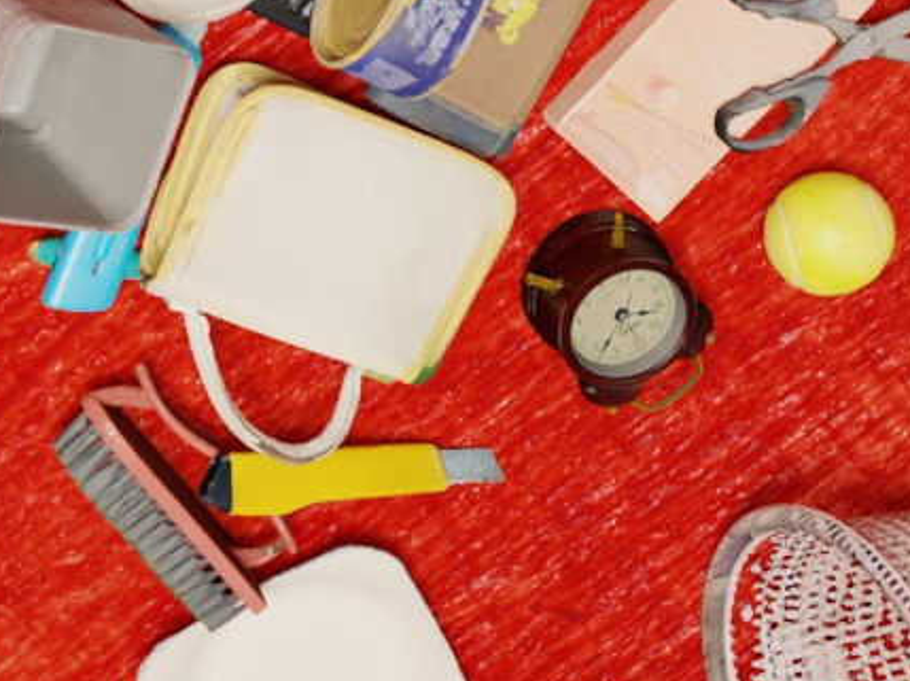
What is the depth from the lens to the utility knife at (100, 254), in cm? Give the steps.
Opposite edges: (205, 26), (47, 307)
Actual size across the line of sight ≈ 15.3 cm
Size in pixels = √((205 - 47)² + (307 - 26)²) = 322 px
Focal length ≈ 1950 px
Distance from the camera = focal length × actual size / size in pixels = 1950 × 15.3 / 322 = 92.7 cm
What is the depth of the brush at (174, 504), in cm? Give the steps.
Opposite edges: (81, 399), (264, 608)
Actual size across the line of sight ≈ 14.2 cm
Size in pixels = √((264 - 81)² + (608 - 399)²) = 278 px
Distance from the camera = focal length × actual size / size in pixels = 1950 × 14.2 / 278 = 99.6 cm
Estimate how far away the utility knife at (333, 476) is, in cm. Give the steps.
Opposite edges: (200, 487), (502, 470)
Actual size across the line of sight ≈ 15.8 cm
Size in pixels = √((502 - 200)² + (487 - 470)²) = 302 px
Distance from the camera = focal length × actual size / size in pixels = 1950 × 15.8 / 302 = 102.0 cm
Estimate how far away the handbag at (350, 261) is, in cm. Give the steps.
Opposite edges: (380, 116), (243, 443)
Actual size across the line of sight ≈ 17.3 cm
Size in pixels = √((380 - 243)² + (443 - 116)²) = 355 px
Distance from the camera = focal length × actual size / size in pixels = 1950 × 17.3 / 355 = 95.0 cm
